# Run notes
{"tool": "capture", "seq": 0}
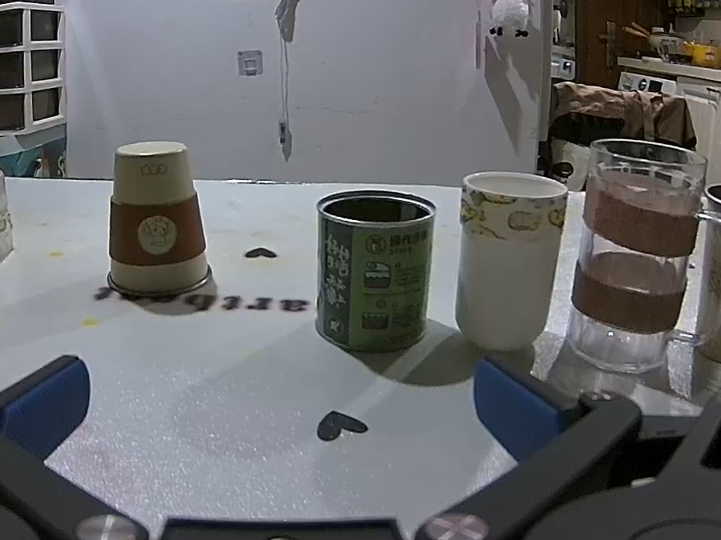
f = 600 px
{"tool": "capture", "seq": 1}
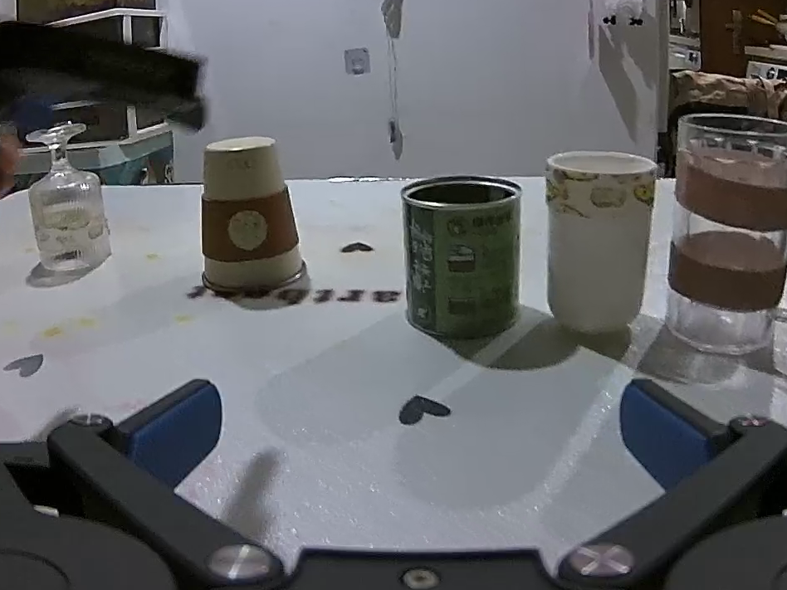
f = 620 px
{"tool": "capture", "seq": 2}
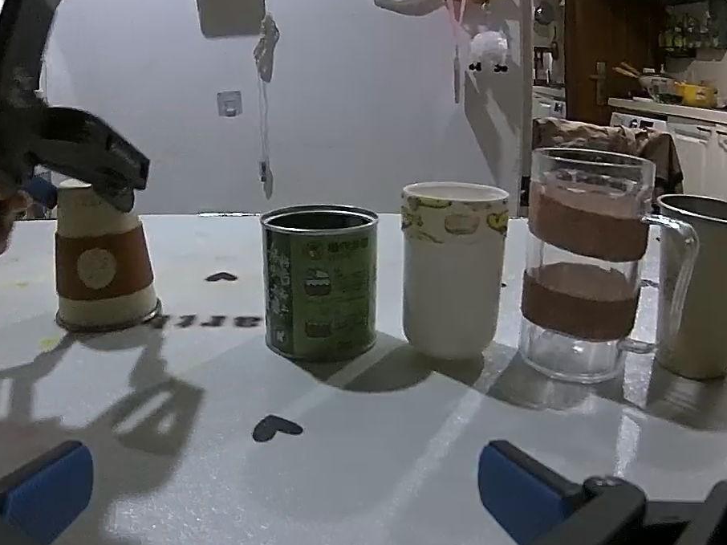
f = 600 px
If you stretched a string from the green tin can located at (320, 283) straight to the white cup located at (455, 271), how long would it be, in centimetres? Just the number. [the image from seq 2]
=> 8
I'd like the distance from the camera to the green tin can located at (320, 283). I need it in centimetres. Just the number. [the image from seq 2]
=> 34
